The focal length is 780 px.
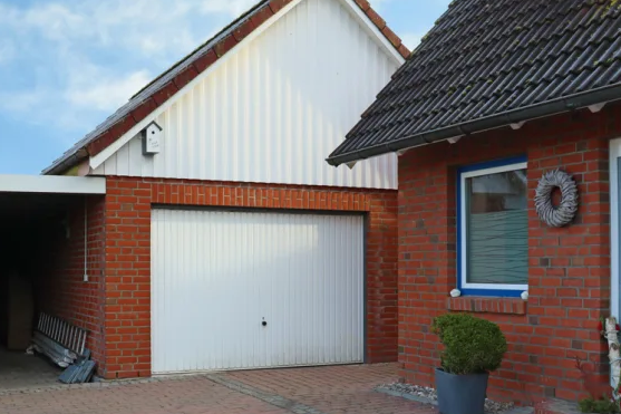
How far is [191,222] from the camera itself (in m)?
11.3

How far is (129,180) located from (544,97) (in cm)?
601

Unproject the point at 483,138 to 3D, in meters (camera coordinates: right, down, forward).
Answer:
(1.83, -0.72, 8.35)

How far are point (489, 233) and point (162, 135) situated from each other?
4.91m

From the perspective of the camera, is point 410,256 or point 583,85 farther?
point 410,256

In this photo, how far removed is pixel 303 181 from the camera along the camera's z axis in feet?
39.4

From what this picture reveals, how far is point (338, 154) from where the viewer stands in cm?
971

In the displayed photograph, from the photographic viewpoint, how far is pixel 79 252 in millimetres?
12003

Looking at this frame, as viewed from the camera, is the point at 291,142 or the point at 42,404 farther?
the point at 291,142

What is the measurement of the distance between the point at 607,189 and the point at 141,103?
21.2 ft

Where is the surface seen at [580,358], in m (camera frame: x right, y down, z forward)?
(2.42, 1.36, 6.96)

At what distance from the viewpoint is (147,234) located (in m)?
10.8

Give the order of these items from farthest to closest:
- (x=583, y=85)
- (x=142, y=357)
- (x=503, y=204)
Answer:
1. (x=142, y=357)
2. (x=503, y=204)
3. (x=583, y=85)

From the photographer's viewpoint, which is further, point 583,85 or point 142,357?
point 142,357

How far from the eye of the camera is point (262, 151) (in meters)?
11.8

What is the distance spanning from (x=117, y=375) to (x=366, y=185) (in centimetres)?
479

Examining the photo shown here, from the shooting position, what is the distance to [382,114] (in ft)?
31.3

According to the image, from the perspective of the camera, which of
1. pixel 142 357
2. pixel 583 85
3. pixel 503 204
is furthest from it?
pixel 142 357

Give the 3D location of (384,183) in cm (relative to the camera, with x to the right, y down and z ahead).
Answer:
(118, -37, 1262)

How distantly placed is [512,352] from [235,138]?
5479mm

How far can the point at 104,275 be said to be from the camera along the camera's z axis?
10.5 m

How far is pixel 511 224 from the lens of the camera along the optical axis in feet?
26.7

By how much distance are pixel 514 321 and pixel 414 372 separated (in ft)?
6.15
